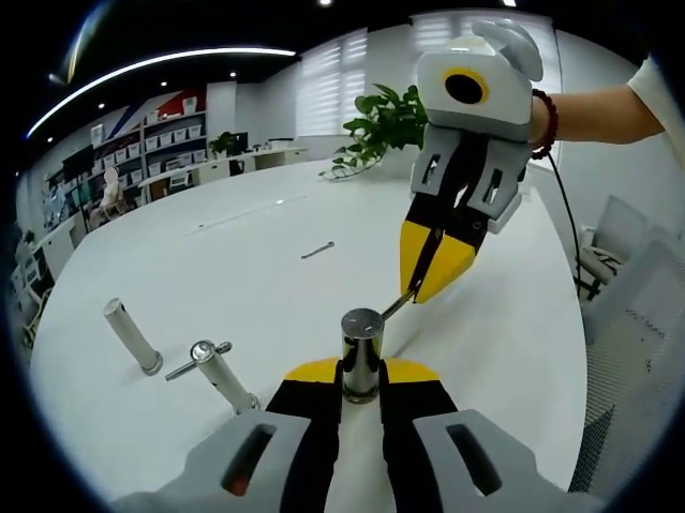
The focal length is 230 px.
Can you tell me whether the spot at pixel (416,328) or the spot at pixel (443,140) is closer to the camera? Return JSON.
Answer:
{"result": "spot at pixel (443,140)"}
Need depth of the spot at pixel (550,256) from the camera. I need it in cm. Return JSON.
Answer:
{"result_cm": 27.8}
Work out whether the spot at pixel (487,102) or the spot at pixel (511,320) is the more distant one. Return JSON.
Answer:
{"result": "spot at pixel (511,320)"}
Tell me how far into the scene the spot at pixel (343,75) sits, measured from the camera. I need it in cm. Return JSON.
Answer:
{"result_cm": 257.8}
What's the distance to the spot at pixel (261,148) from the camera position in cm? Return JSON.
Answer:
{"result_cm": 326.7}
